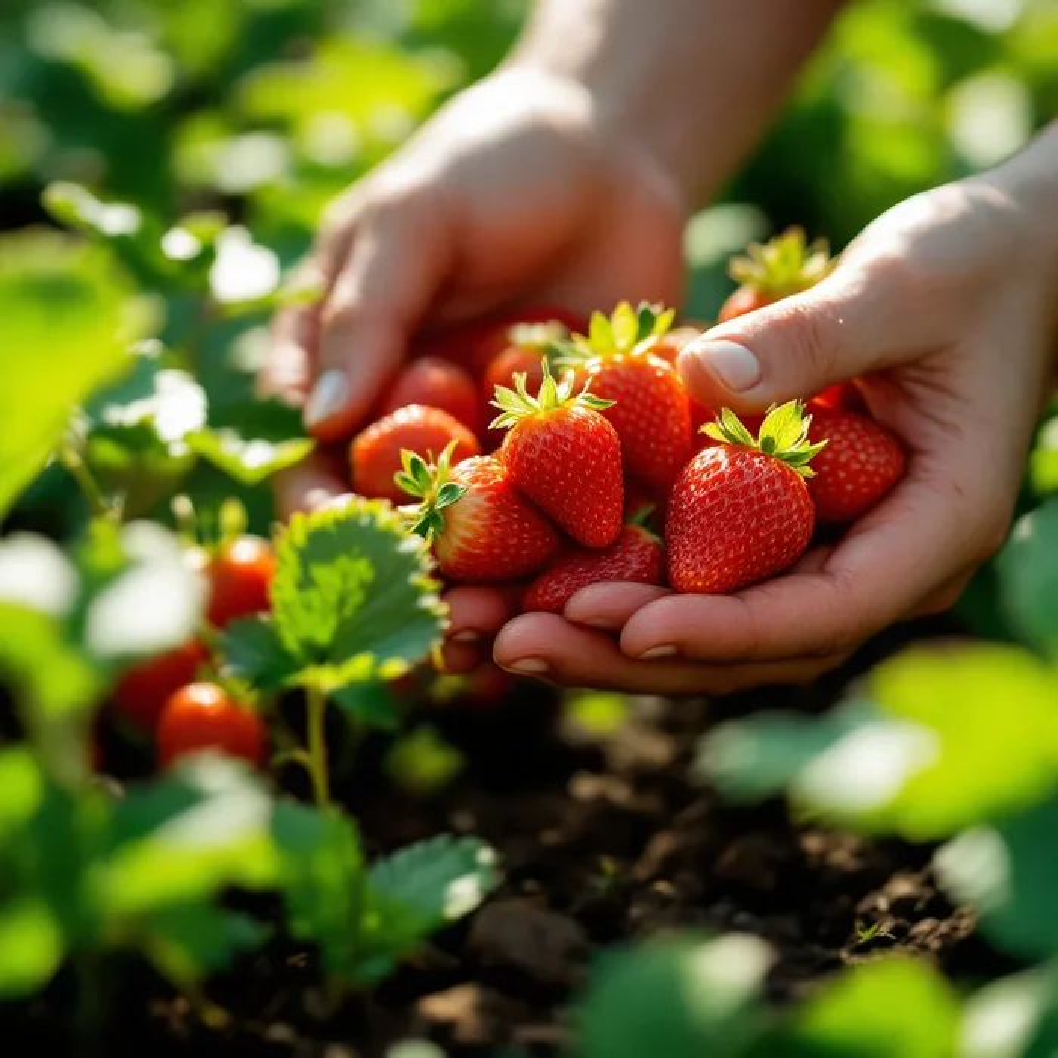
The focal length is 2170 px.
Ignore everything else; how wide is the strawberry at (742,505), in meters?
0.033
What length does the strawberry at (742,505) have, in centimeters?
5.0
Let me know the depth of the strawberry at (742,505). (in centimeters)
49.1
